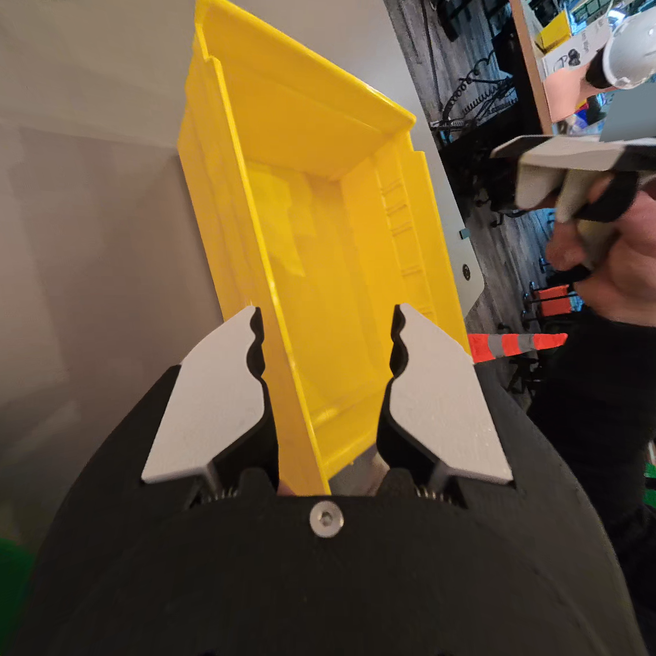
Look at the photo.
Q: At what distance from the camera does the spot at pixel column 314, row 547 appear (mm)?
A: 46 millimetres or so.
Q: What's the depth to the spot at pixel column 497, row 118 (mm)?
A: Approximately 1303 millimetres.
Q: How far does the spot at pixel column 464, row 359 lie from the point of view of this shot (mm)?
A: 91 millimetres from the camera.
